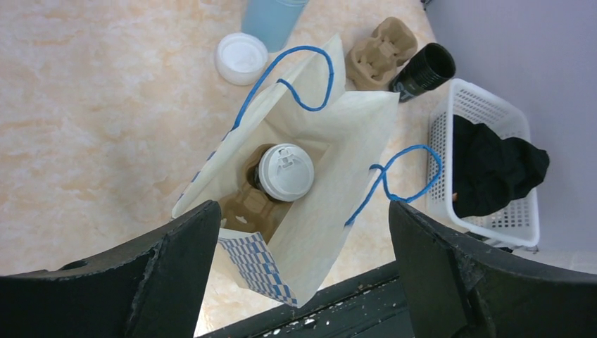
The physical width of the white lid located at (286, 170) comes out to 9 cm.
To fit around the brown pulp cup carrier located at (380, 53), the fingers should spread 10 cm.
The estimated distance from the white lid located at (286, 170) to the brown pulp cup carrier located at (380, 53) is 40 cm.
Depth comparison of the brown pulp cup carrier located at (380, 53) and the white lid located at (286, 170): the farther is the brown pulp cup carrier.
